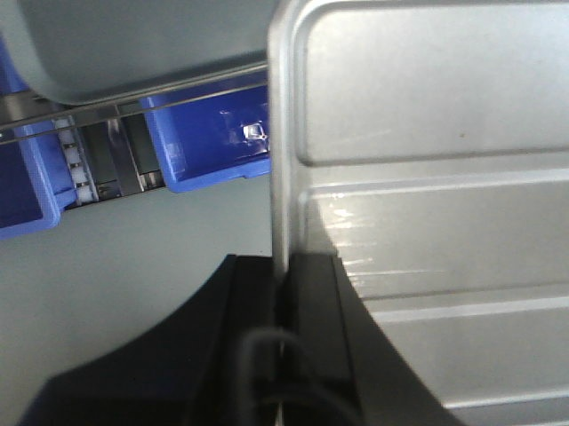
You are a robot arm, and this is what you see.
1. In this image, which is closer: pixel (344, 395) or pixel (302, 186)? Tell me briefly.
Pixel (344, 395) is nearer the lens.
2. Tell me the distance from the camera to pixel (283, 176). (in centimeters) Tell me briefly.
11.1cm, roughly.
3. how far away is pixel (487, 29) from the camera in this shot
(in centimeters) Tell me briefly.
It's 11.6cm away.
4. Distance, pixel (283, 176) to pixel (51, 268), in centimeters? Tell me briefly.
It comes to 102.4cm.
5. distance camera pixel (35, 76)
(in centimeters) Tell me briefly.
Its depth is about 25.9cm.
6. How far away from the viewer does pixel (51, 268) sit, in centimeters? Tell me briefly.
Close to 98.8cm.
7. Depth reading at pixel (340, 189), in centimeters? Tell me briefly.
It's roughly 12.6cm from the lens.
